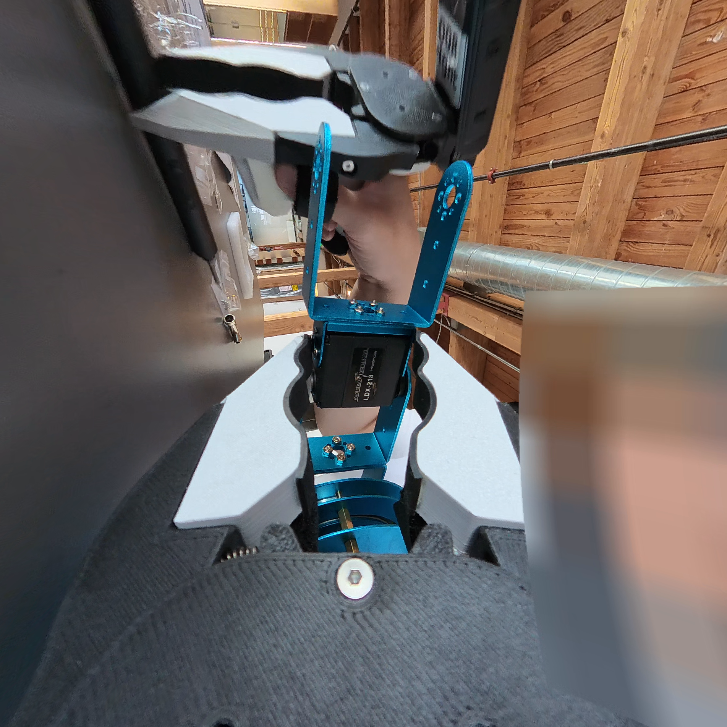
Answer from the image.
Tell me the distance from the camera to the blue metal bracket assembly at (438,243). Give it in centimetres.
~12.7 cm
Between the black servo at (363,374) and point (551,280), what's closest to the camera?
the black servo at (363,374)
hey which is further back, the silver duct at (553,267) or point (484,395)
the silver duct at (553,267)
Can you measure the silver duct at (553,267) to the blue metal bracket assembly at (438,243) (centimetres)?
~222.1 cm
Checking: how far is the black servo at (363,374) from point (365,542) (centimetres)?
~11.0 cm
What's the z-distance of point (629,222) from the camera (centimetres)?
~203.5 cm
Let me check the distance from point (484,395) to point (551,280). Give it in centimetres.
~222.1 cm
